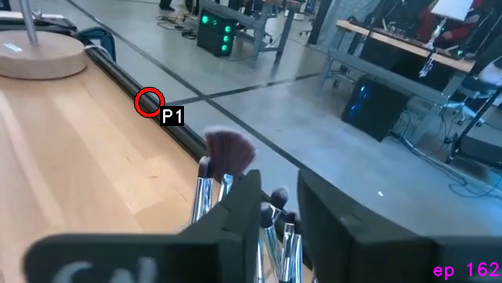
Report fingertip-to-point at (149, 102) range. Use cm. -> Something like 33.9 centimetres.
